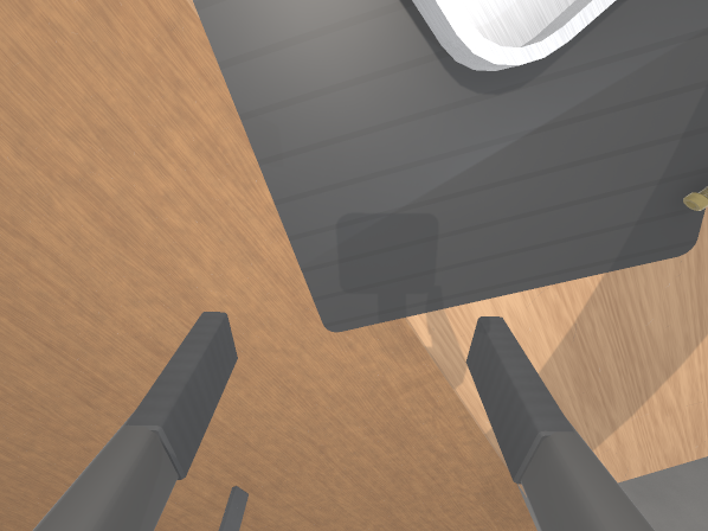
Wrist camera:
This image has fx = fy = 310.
[request] How far into the scene is point (475, 459), counting from the camera?
(a) 293 cm (b) 184 cm (c) 115 cm
[reply] b
[request] Who's closer to the camera, point (671, 206) or point (257, 366)?
(a) point (257, 366) (b) point (671, 206)
[reply] b
[request] Does point (19, 471) appear closer to the camera than point (454, 187) in this picture?
(a) No (b) Yes
[reply] a
